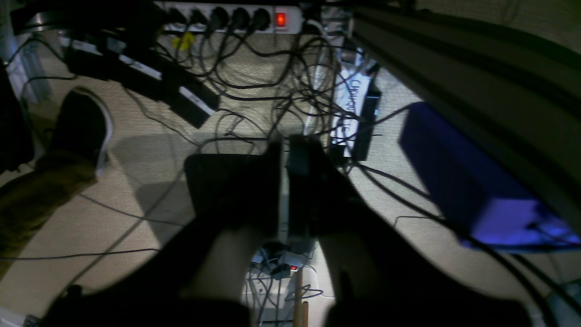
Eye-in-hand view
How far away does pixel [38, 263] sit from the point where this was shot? Its depth is about 104.6 centimeters.
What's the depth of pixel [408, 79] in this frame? I'd estimate 26.0 centimeters.
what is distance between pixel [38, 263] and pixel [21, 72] About 90.5 centimeters.
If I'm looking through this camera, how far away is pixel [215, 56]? That's 57.0 centimeters.
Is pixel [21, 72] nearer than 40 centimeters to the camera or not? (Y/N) N
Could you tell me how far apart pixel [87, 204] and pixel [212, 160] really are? Just about 50.7 centimeters.
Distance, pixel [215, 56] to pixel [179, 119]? I get 20.3 centimeters.
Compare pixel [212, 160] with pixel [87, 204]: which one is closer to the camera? Going with pixel [212, 160].
